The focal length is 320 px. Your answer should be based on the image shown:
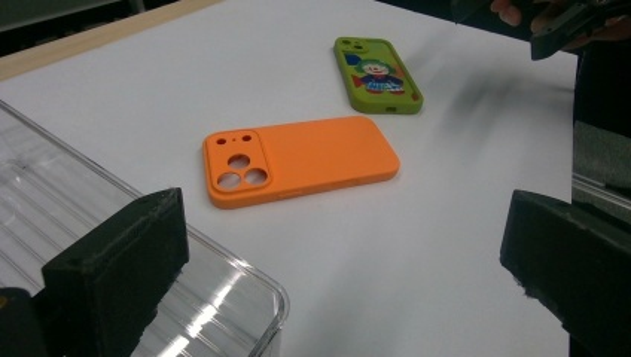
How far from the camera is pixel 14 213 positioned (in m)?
0.214

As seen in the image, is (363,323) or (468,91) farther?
(468,91)

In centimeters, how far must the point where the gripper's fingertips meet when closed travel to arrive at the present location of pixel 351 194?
14.3

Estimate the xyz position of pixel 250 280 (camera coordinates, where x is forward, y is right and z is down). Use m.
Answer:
(0.200, -0.040, 0.063)

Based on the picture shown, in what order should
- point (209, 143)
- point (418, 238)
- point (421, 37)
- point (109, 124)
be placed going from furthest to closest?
point (421, 37), point (109, 124), point (209, 143), point (418, 238)

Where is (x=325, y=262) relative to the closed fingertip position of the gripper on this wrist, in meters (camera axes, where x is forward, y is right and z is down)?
(0.100, -0.003, 0.048)

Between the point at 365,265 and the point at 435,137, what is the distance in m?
0.164

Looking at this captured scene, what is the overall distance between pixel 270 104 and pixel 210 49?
0.433 feet

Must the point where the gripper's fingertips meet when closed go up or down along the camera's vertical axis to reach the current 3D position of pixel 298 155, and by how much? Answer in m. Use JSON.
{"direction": "up", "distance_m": 0.026}

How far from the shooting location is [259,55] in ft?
1.282

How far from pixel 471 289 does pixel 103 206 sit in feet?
0.841

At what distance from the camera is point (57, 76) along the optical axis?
32.4 centimetres

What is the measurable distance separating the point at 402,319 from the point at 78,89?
0.352 metres

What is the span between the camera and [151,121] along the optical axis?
0.954 feet

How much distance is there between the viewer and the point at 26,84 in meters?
0.311

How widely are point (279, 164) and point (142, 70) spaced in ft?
0.695

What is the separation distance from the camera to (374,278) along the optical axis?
20.9 cm

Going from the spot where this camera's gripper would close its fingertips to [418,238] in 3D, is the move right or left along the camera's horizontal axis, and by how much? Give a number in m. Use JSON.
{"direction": "right", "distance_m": 0.065}

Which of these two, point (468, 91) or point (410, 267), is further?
point (468, 91)

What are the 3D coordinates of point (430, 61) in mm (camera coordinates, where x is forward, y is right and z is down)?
(423, 151, -154)

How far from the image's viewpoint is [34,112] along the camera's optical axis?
0.284 m

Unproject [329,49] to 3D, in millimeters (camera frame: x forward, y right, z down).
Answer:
(418, 18, -167)

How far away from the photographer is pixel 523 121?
35.2cm

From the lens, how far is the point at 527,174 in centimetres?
29.3

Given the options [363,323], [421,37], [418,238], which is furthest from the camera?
[421,37]

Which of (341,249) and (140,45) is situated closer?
(341,249)

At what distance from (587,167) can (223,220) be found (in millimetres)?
1644
